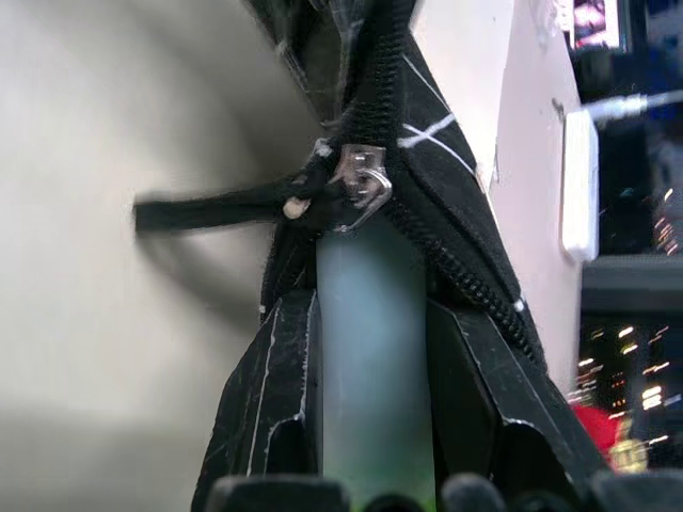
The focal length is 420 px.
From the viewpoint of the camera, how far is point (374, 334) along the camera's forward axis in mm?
84

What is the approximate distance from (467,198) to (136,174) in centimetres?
9.2

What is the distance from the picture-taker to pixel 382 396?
8.3 centimetres

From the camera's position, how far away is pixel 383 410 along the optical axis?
0.271ft

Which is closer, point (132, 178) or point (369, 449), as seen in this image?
point (369, 449)

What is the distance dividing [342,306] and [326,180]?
26mm

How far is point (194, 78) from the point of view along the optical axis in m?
0.137

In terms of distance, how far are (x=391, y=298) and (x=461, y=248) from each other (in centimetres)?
1.7

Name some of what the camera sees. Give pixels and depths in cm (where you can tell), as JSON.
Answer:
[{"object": "zipper slider", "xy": [362, 182], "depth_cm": 7.4}, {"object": "highlighter", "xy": [372, 362], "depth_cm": 8.4}, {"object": "black pull cord", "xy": [202, 212]}]

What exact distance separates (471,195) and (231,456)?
0.215ft

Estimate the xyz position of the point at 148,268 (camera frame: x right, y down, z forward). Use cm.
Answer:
(-5.4, 0.4, 12.2)

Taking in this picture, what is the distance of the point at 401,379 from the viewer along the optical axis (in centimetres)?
8.3

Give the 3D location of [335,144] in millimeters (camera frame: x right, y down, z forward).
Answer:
(0, -20, 75)

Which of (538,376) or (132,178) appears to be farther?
(132,178)

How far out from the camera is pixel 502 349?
0.068 metres

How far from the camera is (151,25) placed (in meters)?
0.127

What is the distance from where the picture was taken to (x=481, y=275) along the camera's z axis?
0.078 metres
